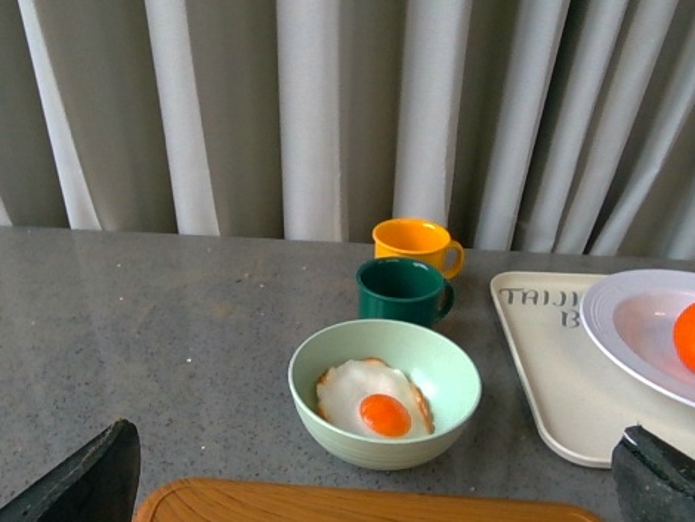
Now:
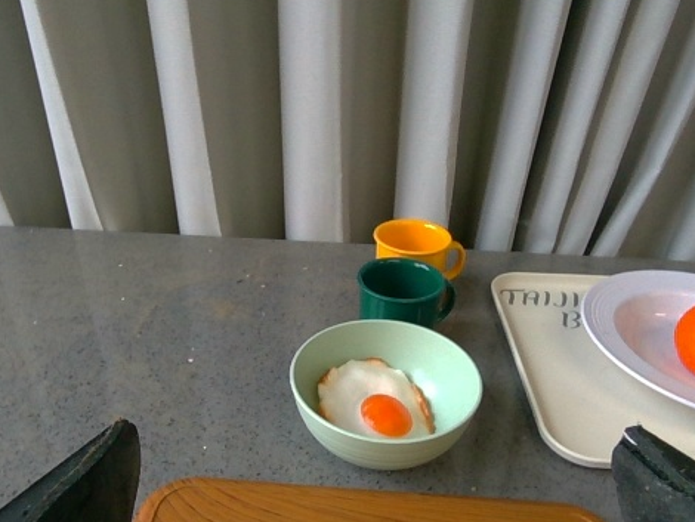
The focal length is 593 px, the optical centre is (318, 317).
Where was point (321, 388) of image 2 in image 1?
[320, 388]
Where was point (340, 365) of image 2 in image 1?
[339, 365]
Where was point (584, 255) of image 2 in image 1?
[584, 254]
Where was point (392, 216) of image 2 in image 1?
[391, 216]
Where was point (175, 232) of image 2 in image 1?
[173, 232]
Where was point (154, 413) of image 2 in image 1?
[152, 413]
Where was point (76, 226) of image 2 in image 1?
[74, 227]
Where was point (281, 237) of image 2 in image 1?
[280, 236]
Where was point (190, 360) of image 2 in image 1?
[188, 360]
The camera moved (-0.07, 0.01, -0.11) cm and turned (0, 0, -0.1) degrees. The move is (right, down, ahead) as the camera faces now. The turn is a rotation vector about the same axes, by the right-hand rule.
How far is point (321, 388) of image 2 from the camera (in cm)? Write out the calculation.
Match in image 1: (320, 388)
Lens distortion: small
With the camera's turn undone = (320, 388) rotated by (0, 0, 0.1) degrees = (320, 388)
Disparity in x = 320 − 321 = -1 px, too small to triangulate
Depth ≈ 42.6 cm
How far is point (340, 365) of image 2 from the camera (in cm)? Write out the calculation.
Match in image 1: (339, 365)
Lens distortion: small
With the camera's turn undone = (339, 365) rotated by (0, 0, 0.1) degrees = (339, 365)
Disparity in x = 339 − 340 = -1 px, too small to triangulate
Depth ≈ 44.8 cm
